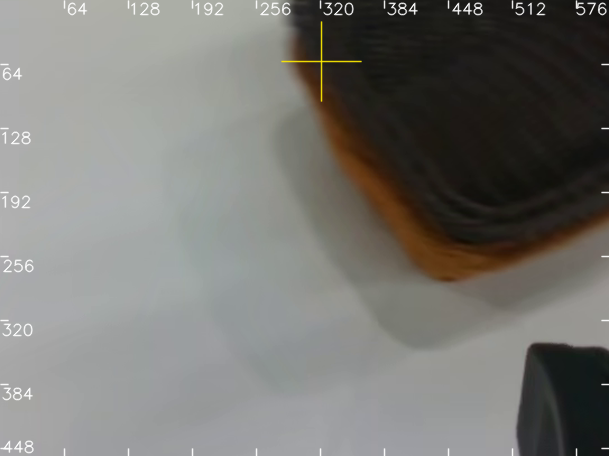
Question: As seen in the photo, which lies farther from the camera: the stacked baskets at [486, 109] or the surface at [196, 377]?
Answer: the stacked baskets at [486, 109]

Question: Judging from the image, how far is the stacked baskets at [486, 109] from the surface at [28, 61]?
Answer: 325 mm

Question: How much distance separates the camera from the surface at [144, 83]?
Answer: 502 mm

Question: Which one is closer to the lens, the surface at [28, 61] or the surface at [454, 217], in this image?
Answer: the surface at [454, 217]

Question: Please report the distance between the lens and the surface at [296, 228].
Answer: 451 mm

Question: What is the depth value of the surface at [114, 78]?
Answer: 503 mm

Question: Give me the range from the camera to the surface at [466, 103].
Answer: 468 mm

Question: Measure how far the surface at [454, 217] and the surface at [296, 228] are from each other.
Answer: 143 mm

